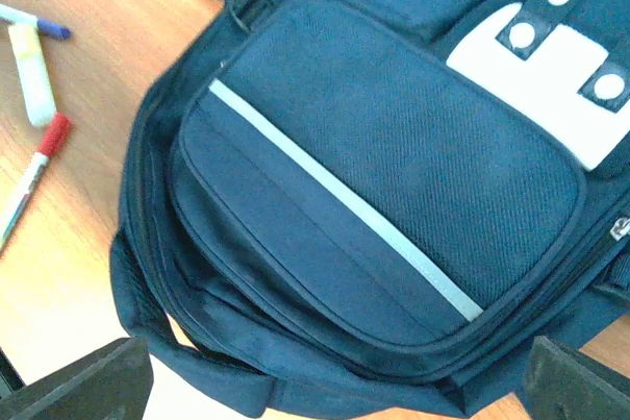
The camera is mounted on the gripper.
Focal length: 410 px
### how much do we translate the arm in the plane at right angles to the fingers to target the yellow highlighter at pixel (x=31, y=73)
(in inches) Return JSON. Positive means left and down.
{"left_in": 11.4, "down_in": -1.2}

### How much do the fingers need to go left or right to get in line with the red-capped marker at pixel (x=31, y=176)? (in inches) Return JSON. Count left as positive.
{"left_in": 10.4}

### If the gripper moves 30 inches in the direction it points, is it still short of the yellow highlighter at pixel (x=31, y=73), or not? Return JSON.
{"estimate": false}

### Project the fingertip-to-red-capped marker at pixel (x=31, y=176) vector onto the approach axis: how long is it? (in inches) Return JSON.
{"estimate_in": 9.9}

